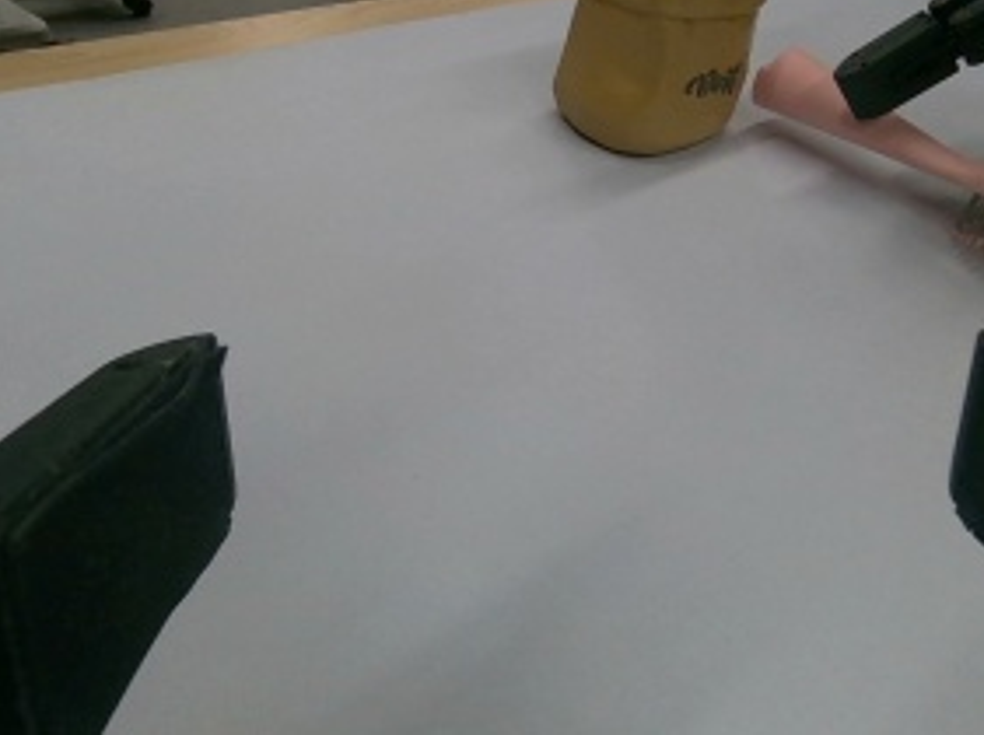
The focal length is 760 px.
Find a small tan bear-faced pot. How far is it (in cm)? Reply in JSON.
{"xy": [653, 64], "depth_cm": 30.1}
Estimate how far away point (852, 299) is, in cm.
26.7
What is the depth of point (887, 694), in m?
0.159
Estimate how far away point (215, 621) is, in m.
0.157
